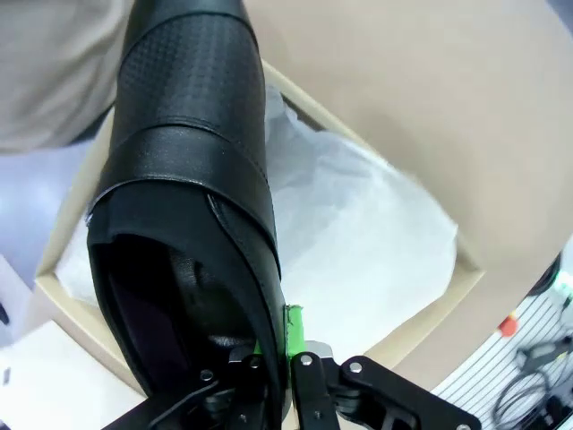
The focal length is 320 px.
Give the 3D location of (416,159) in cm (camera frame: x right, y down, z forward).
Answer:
(15.4, -7.3, 35.9)

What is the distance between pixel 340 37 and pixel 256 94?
0.890 feet

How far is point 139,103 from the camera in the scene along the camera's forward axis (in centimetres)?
10.9

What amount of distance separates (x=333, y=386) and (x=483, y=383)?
740 mm

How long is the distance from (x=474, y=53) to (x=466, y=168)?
15.0 cm

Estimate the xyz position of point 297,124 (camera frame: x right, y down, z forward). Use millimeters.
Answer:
(11, -87, 287)

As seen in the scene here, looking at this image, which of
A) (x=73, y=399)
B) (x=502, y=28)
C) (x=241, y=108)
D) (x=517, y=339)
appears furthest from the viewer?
(x=517, y=339)

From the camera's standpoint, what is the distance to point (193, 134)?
10.0 cm

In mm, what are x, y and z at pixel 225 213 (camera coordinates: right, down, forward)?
(-17, -2, 92)

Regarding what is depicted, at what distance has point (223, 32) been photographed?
0.12m

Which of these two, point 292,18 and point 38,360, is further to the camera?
point 38,360

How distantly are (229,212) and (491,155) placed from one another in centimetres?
38.6

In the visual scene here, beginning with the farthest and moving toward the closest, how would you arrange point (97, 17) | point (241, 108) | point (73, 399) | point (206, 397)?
point (73, 399), point (97, 17), point (241, 108), point (206, 397)

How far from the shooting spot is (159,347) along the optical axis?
0.12 metres

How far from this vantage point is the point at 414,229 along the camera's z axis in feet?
0.92

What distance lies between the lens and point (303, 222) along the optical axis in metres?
0.27

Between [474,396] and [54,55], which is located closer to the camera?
[54,55]

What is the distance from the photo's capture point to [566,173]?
1.137 ft

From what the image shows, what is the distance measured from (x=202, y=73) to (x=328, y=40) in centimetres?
28.1

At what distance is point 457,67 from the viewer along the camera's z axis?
330mm

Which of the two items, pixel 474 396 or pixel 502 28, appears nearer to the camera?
pixel 502 28

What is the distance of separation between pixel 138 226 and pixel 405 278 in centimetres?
29.8

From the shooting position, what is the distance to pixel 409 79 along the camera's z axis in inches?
13.32
